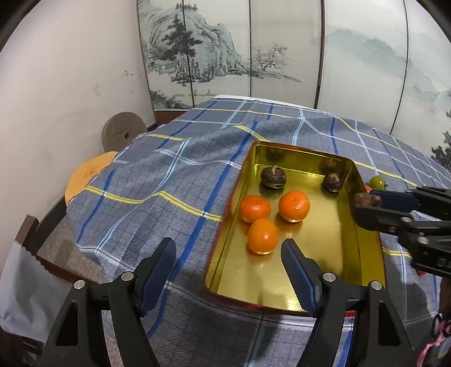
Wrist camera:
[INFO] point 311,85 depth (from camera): 78.5 cm
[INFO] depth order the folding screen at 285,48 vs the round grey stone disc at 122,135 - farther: The round grey stone disc
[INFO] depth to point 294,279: 8.3 cm
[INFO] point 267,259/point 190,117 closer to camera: Point 267,259
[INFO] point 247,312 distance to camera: 14.0 cm
